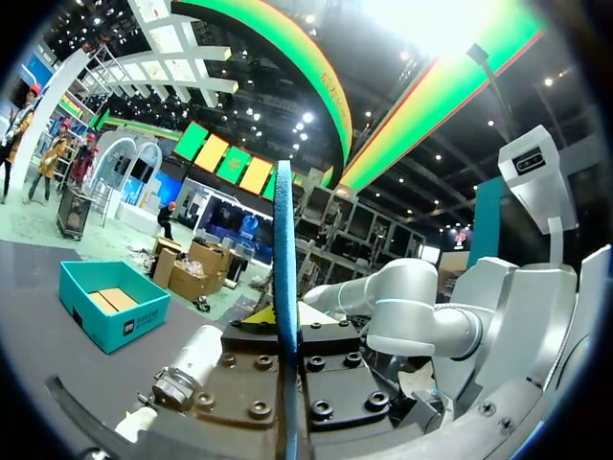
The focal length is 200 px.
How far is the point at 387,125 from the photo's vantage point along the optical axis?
3.831m

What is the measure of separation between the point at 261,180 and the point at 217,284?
15.022 ft

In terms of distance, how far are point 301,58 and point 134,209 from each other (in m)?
5.497

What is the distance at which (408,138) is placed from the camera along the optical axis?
149.27 inches

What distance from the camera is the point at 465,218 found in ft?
19.899

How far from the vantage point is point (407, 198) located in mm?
7055

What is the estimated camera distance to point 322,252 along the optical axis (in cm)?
232.0

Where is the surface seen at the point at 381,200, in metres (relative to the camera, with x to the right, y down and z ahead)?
(3.204, -1.091, 7.356)

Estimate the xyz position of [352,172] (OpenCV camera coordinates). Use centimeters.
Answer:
(164.1, -169.9, 585.6)

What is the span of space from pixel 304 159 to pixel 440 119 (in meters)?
5.292

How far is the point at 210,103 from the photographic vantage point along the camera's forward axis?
532.7 centimetres

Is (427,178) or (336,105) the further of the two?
(427,178)

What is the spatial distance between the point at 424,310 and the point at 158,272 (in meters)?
3.111

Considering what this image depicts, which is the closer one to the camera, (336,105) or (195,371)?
(195,371)

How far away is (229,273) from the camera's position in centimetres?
424.4

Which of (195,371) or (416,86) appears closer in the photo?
(195,371)

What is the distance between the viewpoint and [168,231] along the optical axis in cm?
449.0
